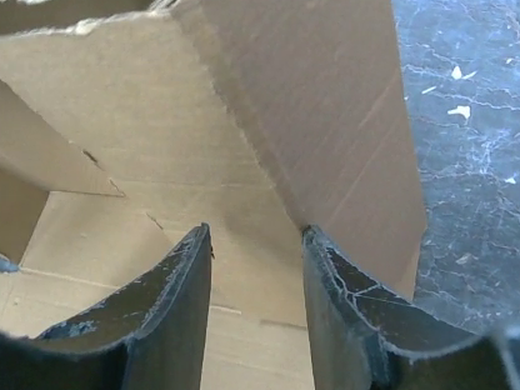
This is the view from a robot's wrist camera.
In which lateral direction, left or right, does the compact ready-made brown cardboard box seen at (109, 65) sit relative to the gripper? The answer is left.
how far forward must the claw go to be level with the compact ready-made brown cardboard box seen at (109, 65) 0.2 inches from the fingertips.
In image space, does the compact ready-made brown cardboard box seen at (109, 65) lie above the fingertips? Yes.
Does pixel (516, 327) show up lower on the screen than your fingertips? Yes.
